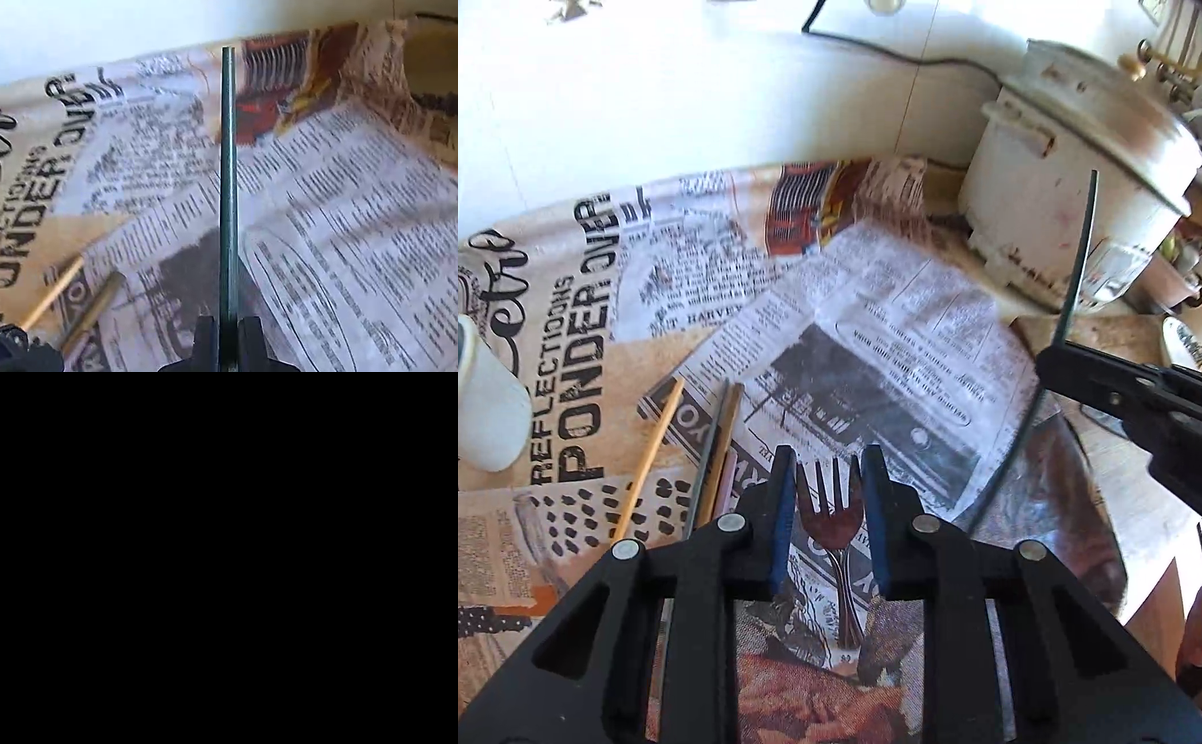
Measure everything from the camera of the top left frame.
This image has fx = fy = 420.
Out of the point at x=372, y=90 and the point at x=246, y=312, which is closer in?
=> the point at x=246, y=312
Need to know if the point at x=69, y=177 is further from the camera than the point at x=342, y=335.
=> yes
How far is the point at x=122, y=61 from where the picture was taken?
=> around 16.3 inches
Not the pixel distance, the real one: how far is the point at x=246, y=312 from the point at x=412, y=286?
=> around 4.3 inches
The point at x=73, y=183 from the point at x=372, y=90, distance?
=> around 11.6 inches
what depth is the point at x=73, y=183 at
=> around 15.3 inches
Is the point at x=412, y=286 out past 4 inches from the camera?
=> yes
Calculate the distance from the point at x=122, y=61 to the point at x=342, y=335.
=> around 13.2 inches
